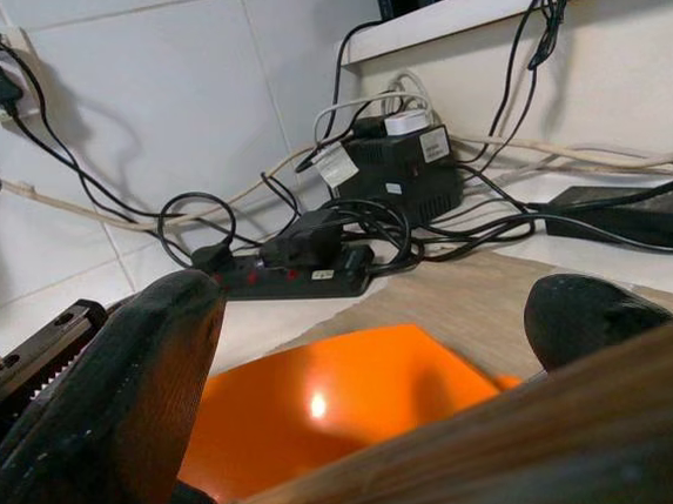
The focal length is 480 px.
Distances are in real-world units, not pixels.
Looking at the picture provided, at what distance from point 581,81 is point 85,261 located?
61.4 cm

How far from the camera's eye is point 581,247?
16.57 inches

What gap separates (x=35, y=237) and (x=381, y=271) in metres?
0.433

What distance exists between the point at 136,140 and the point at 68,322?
1.543 feet

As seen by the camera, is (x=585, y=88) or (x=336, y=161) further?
(x=336, y=161)

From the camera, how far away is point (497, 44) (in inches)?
19.70

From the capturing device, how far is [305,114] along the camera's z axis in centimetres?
71.2

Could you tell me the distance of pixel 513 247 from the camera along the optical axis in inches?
18.06

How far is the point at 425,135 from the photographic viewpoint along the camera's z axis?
1.816 ft

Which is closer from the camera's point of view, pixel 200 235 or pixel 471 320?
pixel 471 320

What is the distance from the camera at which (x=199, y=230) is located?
67.2 cm

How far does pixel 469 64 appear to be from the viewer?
1.789 ft

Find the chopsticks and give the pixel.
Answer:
(493, 451)

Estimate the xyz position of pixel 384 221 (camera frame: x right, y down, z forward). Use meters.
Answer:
(0.052, -0.034, 0.523)

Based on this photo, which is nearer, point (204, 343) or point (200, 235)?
point (204, 343)

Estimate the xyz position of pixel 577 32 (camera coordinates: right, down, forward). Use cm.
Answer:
(22.0, -20.1, 42.5)

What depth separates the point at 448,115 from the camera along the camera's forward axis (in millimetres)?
605

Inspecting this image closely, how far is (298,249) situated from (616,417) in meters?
0.410
